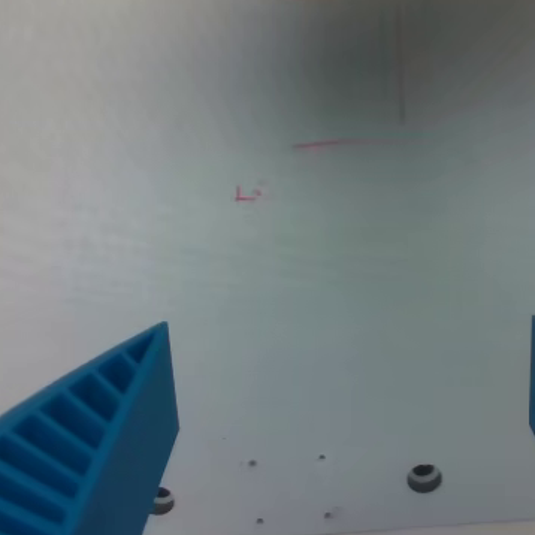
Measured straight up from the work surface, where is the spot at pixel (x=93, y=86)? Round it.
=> 0cm
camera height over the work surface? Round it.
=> 40cm
